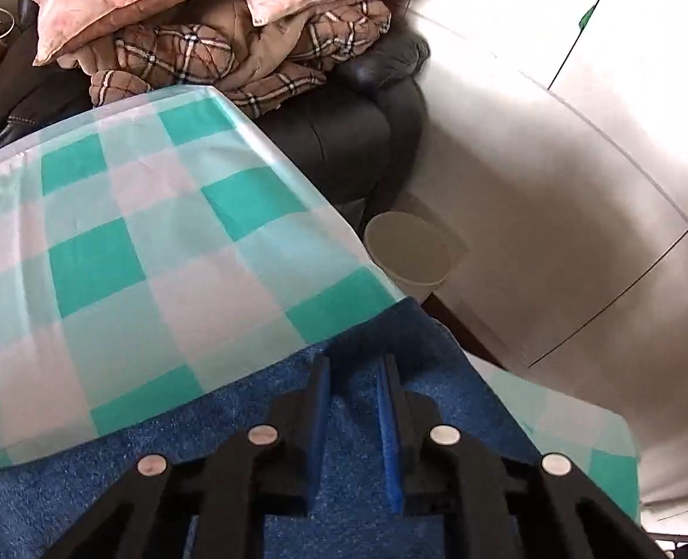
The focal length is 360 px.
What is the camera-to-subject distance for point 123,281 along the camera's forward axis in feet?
0.592

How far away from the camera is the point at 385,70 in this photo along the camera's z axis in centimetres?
67.2

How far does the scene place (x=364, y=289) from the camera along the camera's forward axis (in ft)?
0.706

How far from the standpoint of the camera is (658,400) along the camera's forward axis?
0.627 meters

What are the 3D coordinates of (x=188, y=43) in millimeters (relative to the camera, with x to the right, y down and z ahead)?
(-237, -354, 431)

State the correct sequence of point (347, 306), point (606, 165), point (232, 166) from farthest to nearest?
point (606, 165) → point (232, 166) → point (347, 306)

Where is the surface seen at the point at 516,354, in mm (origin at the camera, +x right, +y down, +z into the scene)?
(486, 213, 934)

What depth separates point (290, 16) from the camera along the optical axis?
0.495m

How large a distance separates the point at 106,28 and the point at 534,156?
0.811 m

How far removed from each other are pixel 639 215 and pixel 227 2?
0.859m

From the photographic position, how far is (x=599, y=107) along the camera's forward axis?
20.65 inches

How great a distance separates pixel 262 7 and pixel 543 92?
56.1 centimetres

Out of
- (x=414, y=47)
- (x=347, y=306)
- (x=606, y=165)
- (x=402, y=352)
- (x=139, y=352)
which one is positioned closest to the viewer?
(x=402, y=352)

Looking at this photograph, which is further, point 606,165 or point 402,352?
point 606,165

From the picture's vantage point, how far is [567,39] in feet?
1.641

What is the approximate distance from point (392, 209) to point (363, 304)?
847 mm

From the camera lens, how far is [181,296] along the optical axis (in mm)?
185

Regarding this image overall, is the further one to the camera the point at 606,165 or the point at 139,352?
the point at 606,165

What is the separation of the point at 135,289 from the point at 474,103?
795mm

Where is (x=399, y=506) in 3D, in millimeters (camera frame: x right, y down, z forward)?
(12, 51, 70)

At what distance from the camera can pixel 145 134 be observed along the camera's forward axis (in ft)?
0.838

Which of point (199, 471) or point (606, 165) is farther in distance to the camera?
point (606, 165)

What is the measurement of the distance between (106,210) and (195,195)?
0.212 ft
